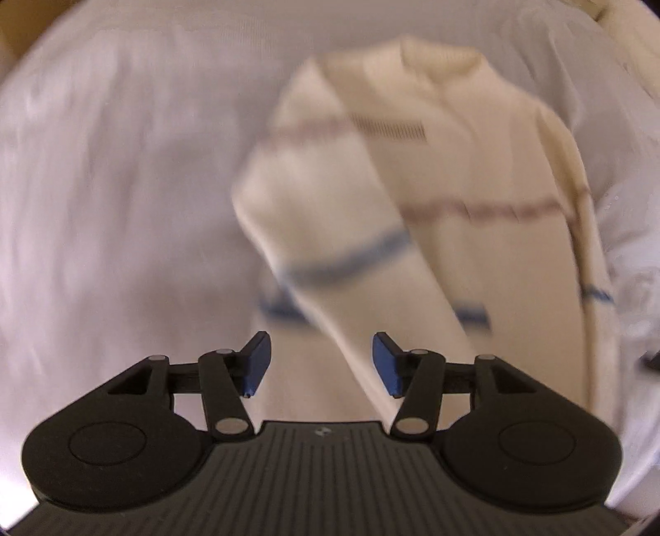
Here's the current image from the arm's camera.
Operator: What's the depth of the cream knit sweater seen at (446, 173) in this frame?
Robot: about 30 cm
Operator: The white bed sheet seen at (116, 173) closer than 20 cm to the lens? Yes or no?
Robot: no
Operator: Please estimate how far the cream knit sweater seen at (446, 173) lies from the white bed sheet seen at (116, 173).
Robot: about 35 cm
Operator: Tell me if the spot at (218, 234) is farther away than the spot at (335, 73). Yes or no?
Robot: no
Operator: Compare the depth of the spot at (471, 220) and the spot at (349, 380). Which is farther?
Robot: the spot at (471, 220)
